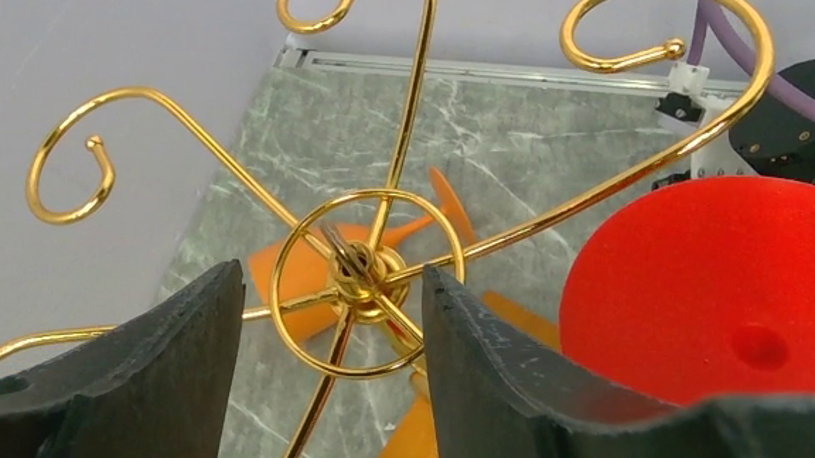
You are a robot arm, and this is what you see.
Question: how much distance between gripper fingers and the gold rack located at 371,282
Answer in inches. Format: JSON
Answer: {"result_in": 1.1}

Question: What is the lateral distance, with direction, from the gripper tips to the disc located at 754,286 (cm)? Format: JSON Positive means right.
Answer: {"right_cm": 8.8}

